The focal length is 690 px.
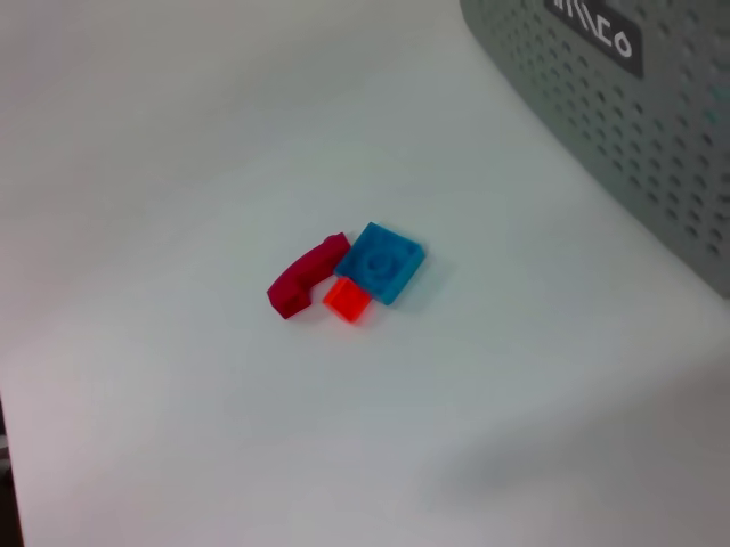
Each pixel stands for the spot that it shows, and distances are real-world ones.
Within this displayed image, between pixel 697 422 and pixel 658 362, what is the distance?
2.6 cm

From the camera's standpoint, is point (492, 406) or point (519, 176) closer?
point (492, 406)

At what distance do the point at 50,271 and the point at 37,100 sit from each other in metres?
0.166

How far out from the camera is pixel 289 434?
31.5cm

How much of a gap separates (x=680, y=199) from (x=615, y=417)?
8.7 centimetres

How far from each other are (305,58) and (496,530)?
30.3 centimetres

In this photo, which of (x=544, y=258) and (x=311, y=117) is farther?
(x=311, y=117)

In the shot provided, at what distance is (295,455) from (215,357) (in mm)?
72

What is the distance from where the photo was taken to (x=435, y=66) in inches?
15.55

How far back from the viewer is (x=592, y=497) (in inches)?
10.27

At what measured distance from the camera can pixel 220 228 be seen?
39.1cm

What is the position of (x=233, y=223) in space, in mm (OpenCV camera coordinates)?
(-78, -30, 389)

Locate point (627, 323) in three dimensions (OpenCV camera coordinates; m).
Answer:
(0.106, 0.019, 0.288)

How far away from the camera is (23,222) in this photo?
0.451 m

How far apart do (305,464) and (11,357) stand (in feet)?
0.659

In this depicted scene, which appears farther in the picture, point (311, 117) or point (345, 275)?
point (311, 117)

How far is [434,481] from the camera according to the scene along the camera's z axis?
283mm

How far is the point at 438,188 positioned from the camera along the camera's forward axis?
35.3cm

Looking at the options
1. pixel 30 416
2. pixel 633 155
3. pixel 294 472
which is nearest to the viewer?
pixel 633 155

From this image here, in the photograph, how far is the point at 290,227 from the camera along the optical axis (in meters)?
0.374

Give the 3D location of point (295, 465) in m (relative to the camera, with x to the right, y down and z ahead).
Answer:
(-0.034, 0.084, 0.307)

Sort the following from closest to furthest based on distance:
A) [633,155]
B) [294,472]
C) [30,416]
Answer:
[633,155] → [294,472] → [30,416]

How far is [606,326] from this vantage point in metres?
0.290
